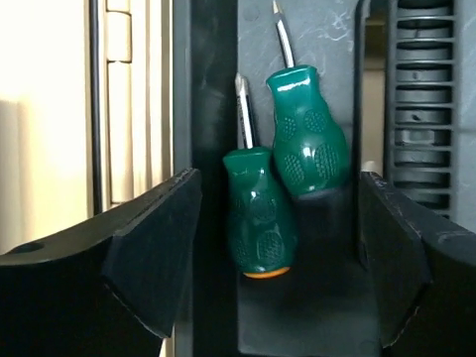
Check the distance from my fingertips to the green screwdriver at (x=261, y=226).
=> Roughly 1.5 in.
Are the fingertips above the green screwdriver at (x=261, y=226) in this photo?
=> Yes.
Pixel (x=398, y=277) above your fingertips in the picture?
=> No.
